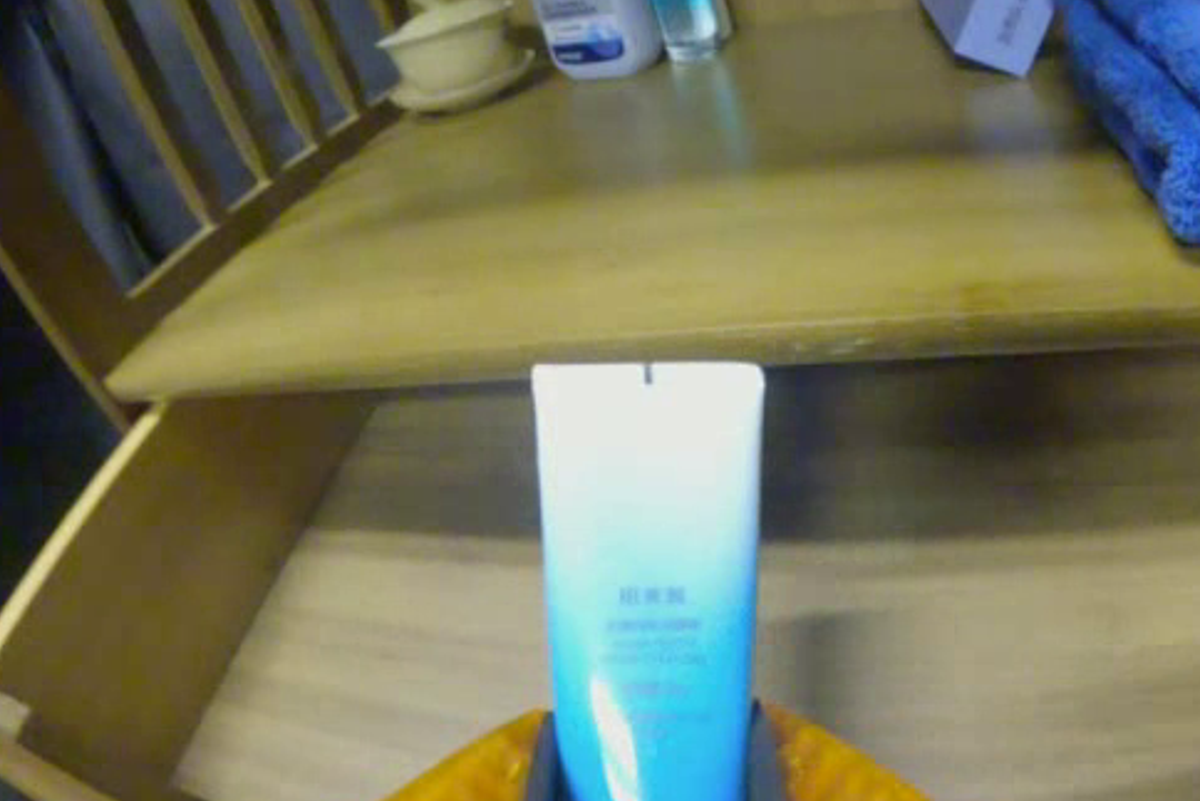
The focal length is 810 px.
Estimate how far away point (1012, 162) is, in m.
0.229
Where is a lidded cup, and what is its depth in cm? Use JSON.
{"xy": [452, 40], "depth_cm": 37.8}
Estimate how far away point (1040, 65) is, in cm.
29.5
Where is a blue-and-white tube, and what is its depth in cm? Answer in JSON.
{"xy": [648, 586], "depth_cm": 12.3}
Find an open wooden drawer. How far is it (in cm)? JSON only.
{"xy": [1084, 660], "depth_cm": 20.7}
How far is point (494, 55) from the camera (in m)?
0.397
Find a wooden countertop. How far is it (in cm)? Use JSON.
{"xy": [688, 241], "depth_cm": 23.0}
